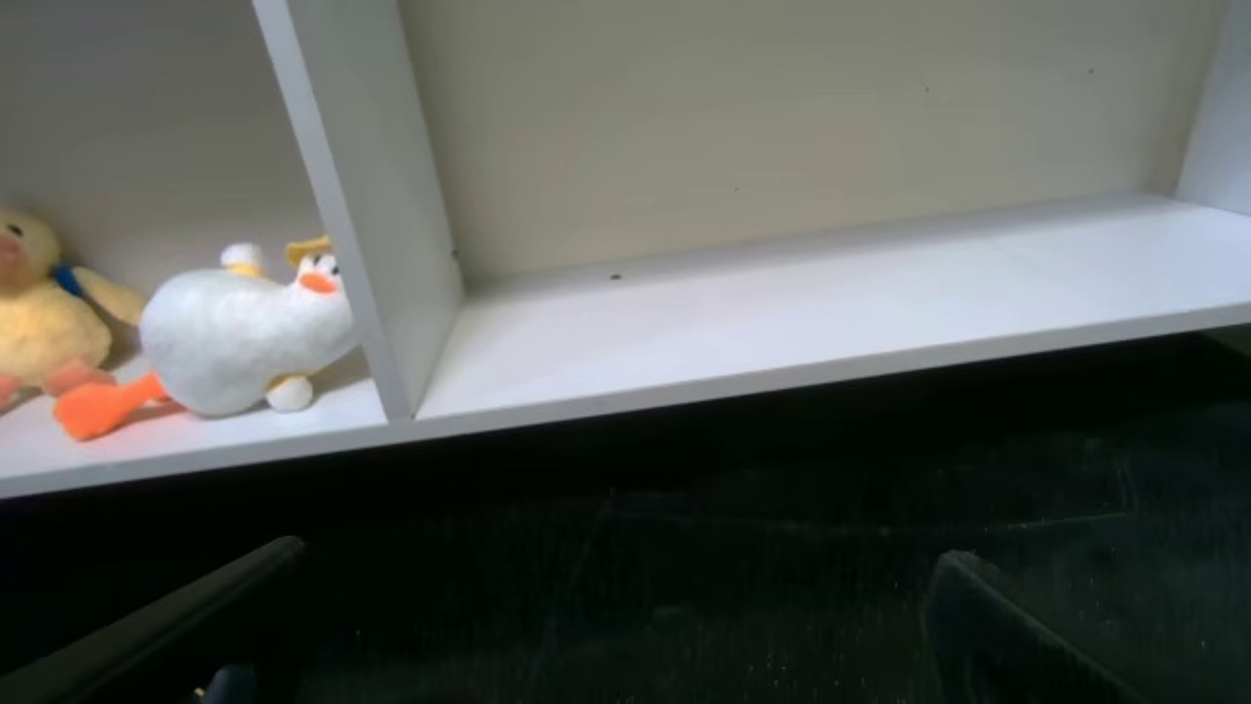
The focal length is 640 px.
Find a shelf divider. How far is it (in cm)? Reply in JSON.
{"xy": [362, 196], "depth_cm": 29.1}
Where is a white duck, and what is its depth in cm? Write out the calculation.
Location: (245, 339)
Endpoints: (190, 273), (210, 416)
Size in the image = sqrt((210 - 190)^2 + (416 - 273)^2) = 144 px
Real size ≈ 7.4 cm
Depth = focal length * real size / size in the image = 640 * 7.4 / 144 = 32.9 cm
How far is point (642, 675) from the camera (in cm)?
27.4
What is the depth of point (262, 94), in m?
0.386
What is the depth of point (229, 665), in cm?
7.5
